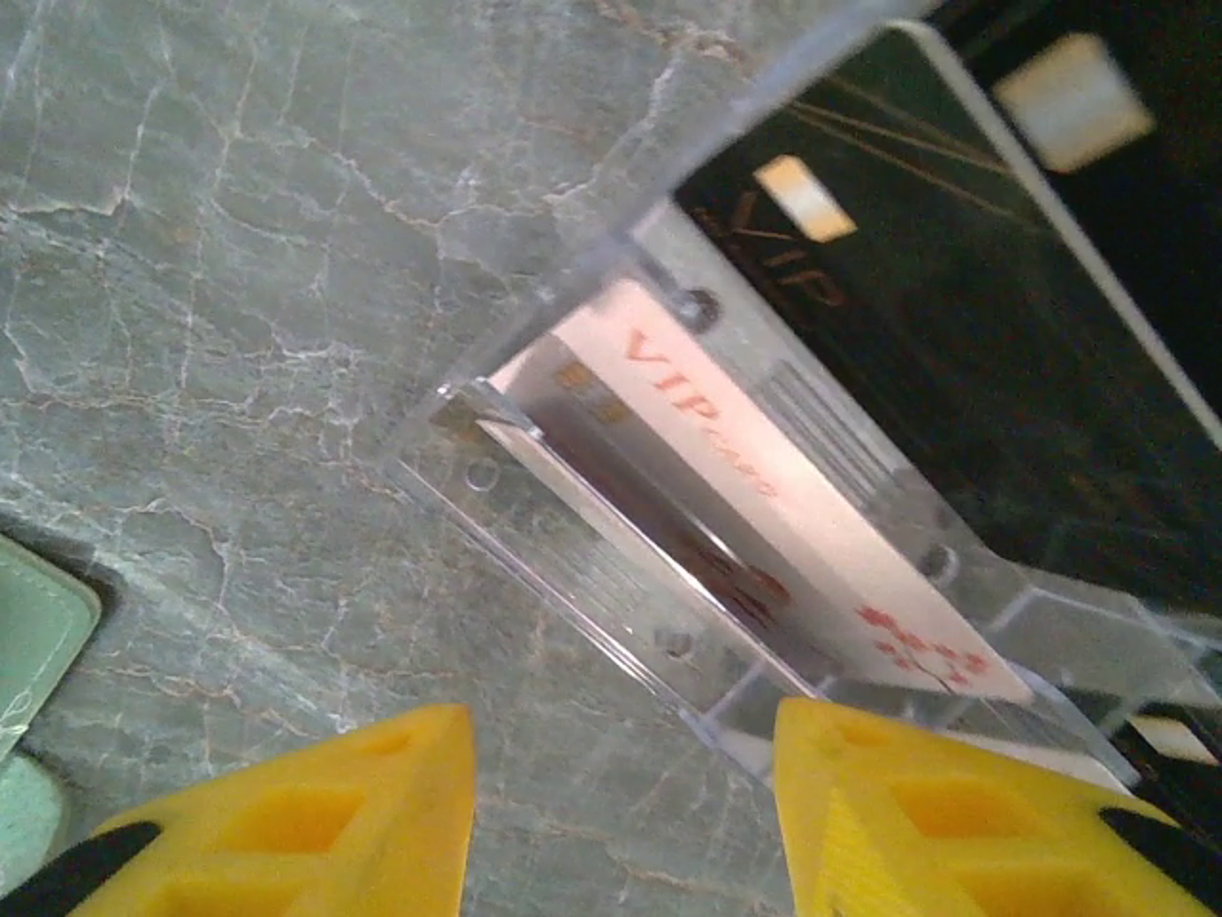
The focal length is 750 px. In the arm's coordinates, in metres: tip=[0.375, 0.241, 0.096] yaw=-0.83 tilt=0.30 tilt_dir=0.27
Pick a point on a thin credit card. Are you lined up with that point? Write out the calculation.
Thin credit card: pixel (881, 209)
Spot straight below the gripper: (573, 549)
Gap right in the picture ≈ 0.026 m
Gap up in the picture ≈ 0.063 m
Picture right, in the arm's axes = (cos(yaw), sin(yaw)) = (cos(-0.83), sin(-0.83)) = (0.675, -0.738)
Picture up, in the arm's axes = (-sin(yaw), cos(yaw)) = (0.738, 0.675)
Move = gap right × picture right + gap up × picture up = 0.026 × (0.675, -0.738) + 0.063 × (0.738, 0.675) = (0.064, 0.023) m
New position = tip + move = (0.375, 0.241) + (0.064, 0.023) = (0.439, 0.264) m
Length of the move = √(0.064² + 0.023²) = 0.068 m
Lined up (within 0.02 m)? 0.068 ≥ 0.02, so no
